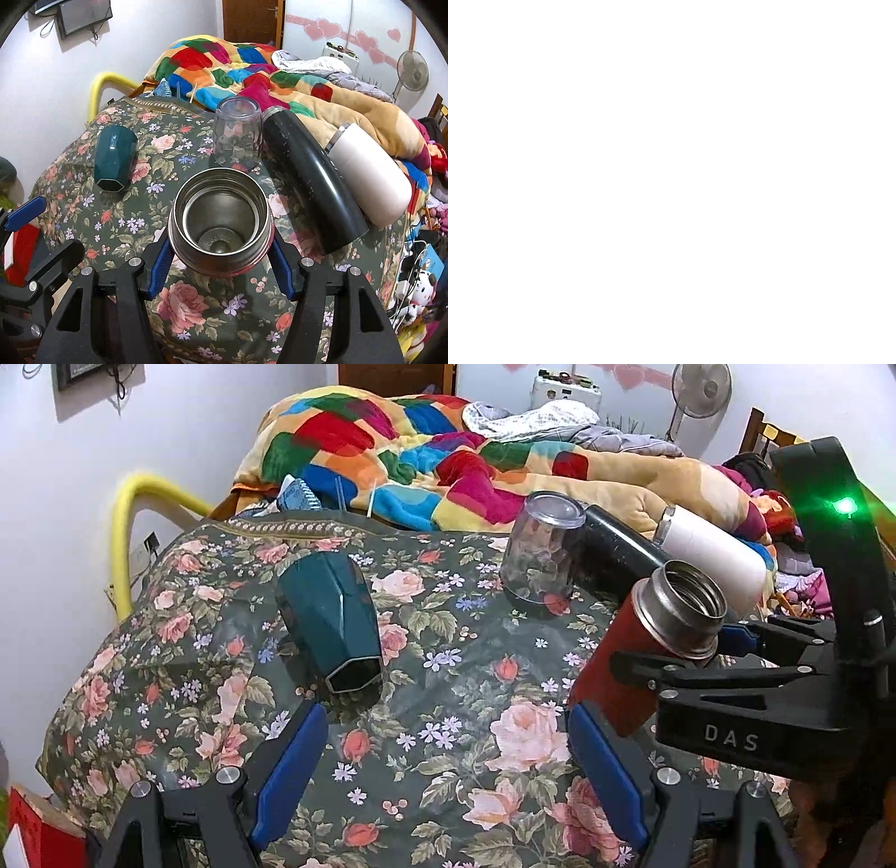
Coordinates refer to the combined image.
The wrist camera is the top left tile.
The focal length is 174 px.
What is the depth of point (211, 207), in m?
0.11
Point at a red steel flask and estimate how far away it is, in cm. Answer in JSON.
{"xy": [220, 221], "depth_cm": 11.1}
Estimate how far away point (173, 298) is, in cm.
16.1
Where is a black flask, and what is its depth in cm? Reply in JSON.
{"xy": [311, 179], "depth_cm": 16.6}
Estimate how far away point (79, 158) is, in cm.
34.2
